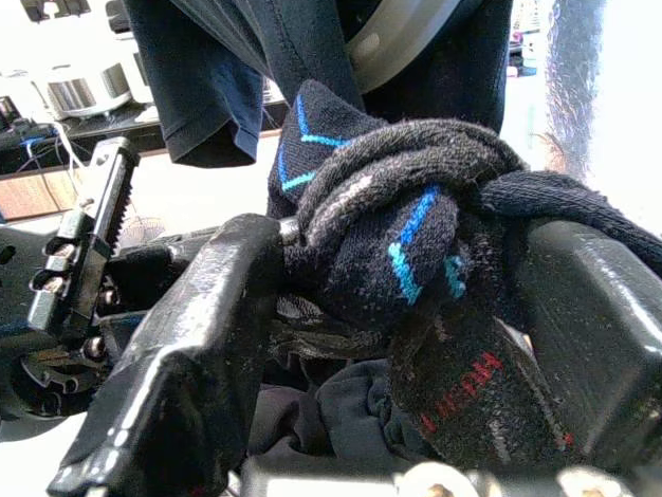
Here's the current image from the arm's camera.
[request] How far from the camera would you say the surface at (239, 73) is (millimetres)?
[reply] About 461 mm.
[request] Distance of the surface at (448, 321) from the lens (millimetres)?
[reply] About 101 mm.
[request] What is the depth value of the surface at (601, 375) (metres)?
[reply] About 0.063 m.
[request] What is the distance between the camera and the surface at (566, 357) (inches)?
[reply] About 2.8 in.
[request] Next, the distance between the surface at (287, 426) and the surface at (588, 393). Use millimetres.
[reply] About 252 mm.
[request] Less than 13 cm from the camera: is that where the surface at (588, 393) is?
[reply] Yes.
